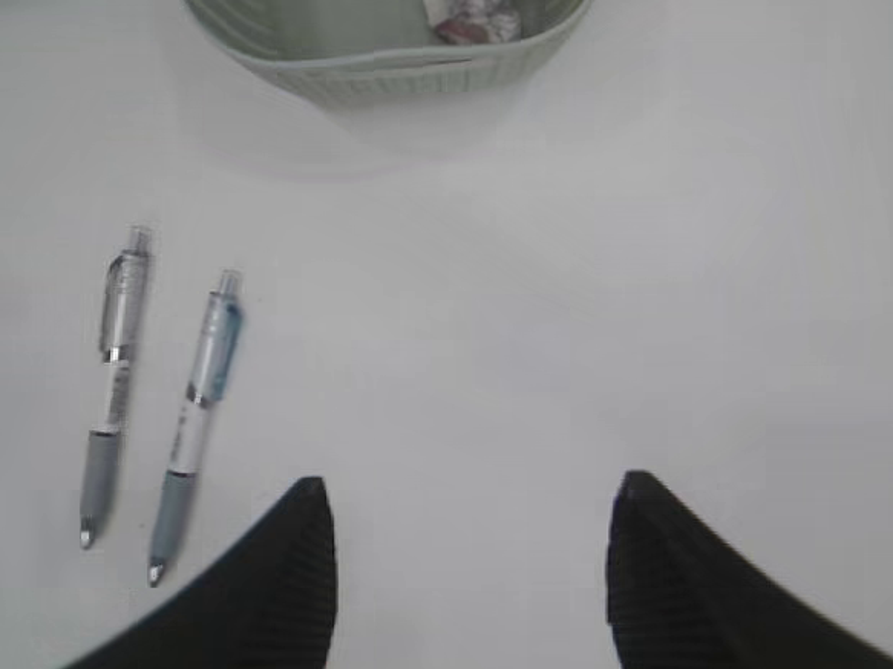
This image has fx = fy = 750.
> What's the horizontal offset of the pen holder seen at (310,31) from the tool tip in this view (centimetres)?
left 6.6 cm
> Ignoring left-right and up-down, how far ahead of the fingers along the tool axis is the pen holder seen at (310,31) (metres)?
0.274 m
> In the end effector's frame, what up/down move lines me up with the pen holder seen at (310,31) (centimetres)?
up 5.8 cm
